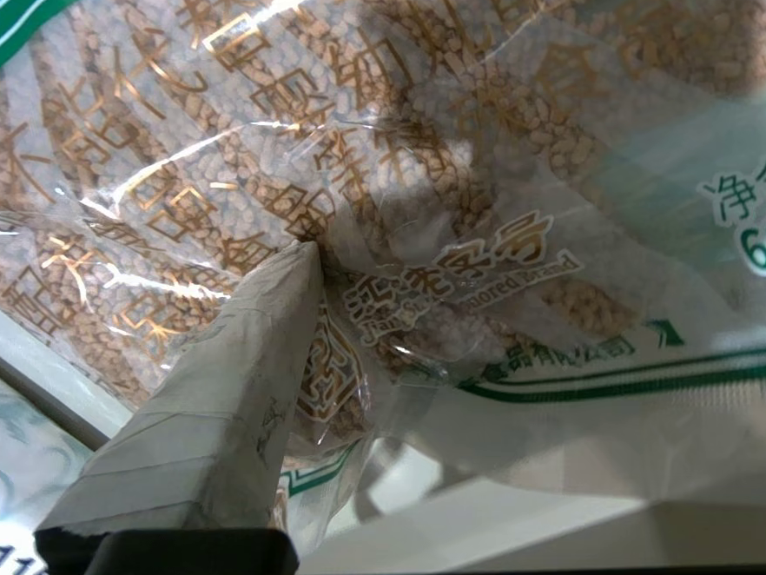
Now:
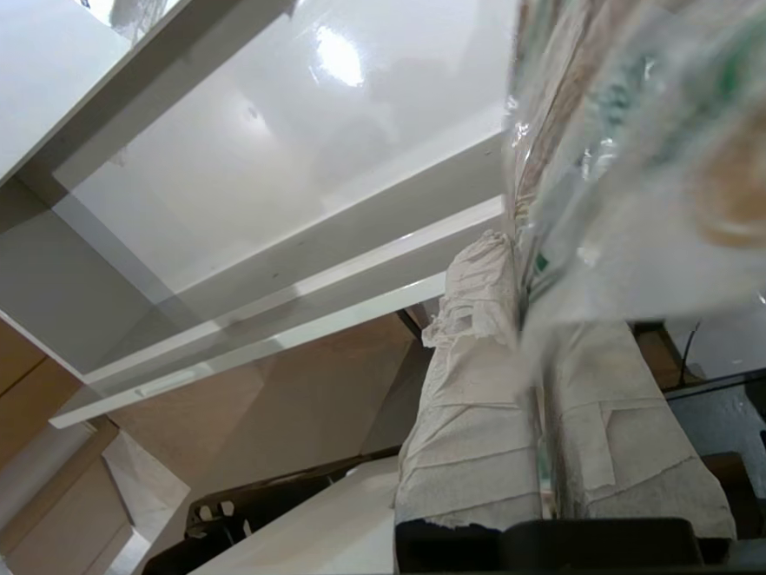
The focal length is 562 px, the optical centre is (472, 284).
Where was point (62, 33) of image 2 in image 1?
out of view
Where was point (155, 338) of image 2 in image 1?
out of view
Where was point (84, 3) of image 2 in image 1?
out of view
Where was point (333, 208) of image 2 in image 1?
out of view
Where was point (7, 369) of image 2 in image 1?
out of view
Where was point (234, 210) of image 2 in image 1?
out of view
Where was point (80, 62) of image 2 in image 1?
out of view
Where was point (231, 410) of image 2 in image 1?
out of view
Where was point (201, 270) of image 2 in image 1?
out of view
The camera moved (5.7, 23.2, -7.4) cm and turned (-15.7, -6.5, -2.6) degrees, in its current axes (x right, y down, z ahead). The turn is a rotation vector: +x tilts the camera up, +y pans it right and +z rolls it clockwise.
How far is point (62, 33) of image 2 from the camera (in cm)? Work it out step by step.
Same point in image 1: out of view, so can't triangulate
Depth ≈ 36.4 cm
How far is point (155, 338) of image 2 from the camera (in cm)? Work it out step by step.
Same point in image 1: out of view, so can't triangulate
Depth ≈ 72.6 cm
